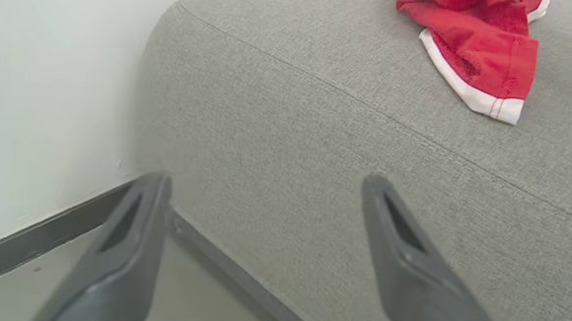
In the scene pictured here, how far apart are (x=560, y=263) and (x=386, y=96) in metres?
0.17

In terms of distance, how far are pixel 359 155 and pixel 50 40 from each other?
1.135 feet

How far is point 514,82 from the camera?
0.35m

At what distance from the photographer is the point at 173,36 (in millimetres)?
482

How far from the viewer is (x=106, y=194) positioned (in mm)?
652

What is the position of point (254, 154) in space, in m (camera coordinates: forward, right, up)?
(0.432, -0.028, 0.006)

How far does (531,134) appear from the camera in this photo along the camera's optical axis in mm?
349

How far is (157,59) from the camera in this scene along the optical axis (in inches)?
19.53

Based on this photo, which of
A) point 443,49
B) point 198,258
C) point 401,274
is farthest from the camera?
point 198,258

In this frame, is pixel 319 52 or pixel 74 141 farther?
pixel 74 141

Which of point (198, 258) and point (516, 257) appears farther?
point (198, 258)

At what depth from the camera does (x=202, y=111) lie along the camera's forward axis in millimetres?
465

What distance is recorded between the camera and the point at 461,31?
0.39 metres

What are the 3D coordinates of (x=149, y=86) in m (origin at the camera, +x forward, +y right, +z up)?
(0.513, -0.146, 0.080)

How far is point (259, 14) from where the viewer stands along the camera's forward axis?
0.46m

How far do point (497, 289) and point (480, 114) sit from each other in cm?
12.5

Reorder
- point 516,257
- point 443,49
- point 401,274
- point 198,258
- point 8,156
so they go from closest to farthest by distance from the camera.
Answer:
1. point 401,274
2. point 516,257
3. point 443,49
4. point 8,156
5. point 198,258

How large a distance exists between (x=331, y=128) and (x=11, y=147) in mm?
363

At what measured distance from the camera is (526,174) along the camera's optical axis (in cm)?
33.0

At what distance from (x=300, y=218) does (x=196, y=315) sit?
0.24m

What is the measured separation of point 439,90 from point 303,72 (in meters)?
0.11

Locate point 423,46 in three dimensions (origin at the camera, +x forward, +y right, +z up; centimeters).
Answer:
(41.8, 11.7, 9.7)

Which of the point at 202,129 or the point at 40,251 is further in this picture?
the point at 40,251
